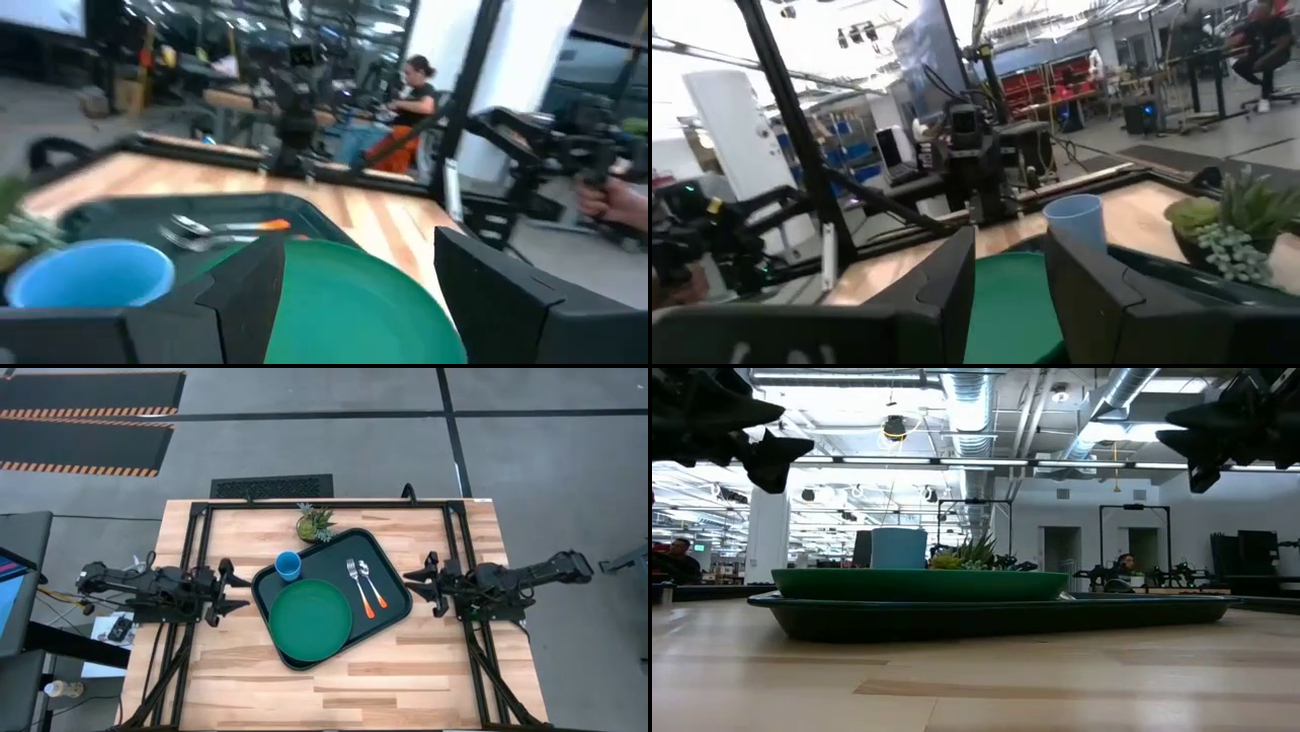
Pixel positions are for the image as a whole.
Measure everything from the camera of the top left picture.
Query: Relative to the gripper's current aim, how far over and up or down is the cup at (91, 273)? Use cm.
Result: 17.4 cm to the left / 8.0 cm down.
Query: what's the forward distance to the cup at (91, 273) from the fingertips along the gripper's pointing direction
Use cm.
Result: 9.4 cm.
